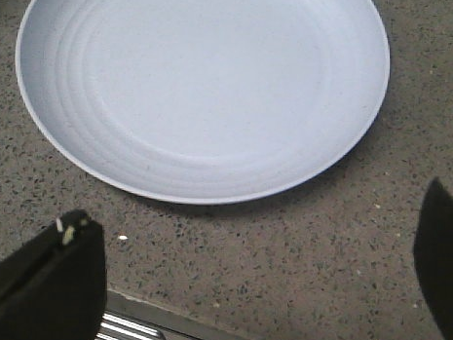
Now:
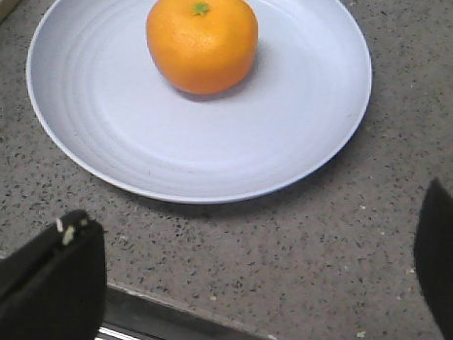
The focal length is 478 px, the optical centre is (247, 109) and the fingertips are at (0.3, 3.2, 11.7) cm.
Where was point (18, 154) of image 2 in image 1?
[8, 146]
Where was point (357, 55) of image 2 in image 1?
[373, 39]
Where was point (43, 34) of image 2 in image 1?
[34, 15]
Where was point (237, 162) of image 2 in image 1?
[242, 156]
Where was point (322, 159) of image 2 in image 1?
[336, 155]
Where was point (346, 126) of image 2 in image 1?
[361, 118]
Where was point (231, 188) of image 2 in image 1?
[236, 186]
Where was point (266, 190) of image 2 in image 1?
[274, 190]
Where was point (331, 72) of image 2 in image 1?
[345, 58]
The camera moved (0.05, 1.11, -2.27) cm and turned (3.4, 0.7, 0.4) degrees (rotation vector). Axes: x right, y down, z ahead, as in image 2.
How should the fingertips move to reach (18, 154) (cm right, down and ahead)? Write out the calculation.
Match in image 1: (8, 146)
Lens distortion: small
Without the rotation = (8, 146) rotated by (-3.4, -0.7, -0.4) degrees = (-1, 177)
Parallax in y = 177 - 154 = 23 px
Pixels from centre = 177 - 109 = 68 px
Depth = (focal length * move down - pixels from centre * move ahead) / parallax = (478 * 1.11 - 68 * (-2.27)) / 23 = (530.58 - (-154.36)) / 23 = 684.94 / 23 = 29.8 cm
Right of the camera: about -14.1 cm
Down from the camera: about 2.8 cm
From the fingertips = (right, down, depth) - fingertips = (-14.1, 2.8, 29.8) - (0.3, 3.2, 11.7) = (-14.4, -0.4, 18.1) cm
If I closed now, would that point be between the fingertips? no
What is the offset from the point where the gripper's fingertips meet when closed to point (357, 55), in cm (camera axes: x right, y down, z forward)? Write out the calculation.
Match in image 1: (373, 39)
Lens distortion: small, but the parallax is too slight for a reliable depth
Estimated depth: about 33.6 cm
Right of the camera = (x - centre x) * depth / focal length = (357 - 247) * 33.6 / 478 = 7.7 cm
Down from the camera = (y - centre y) * depth / focal length = (55 - 109) * 33.6 / 478 = -3.8 cm
From the fingertips = (right, down, depth) - fingertips = (7.7, -3.8, 33.6) - (0.3, 3.2, 11.7) = (7.4, -7.0, 21.9) cm
If I closed now, would that point be between the fingertips? no
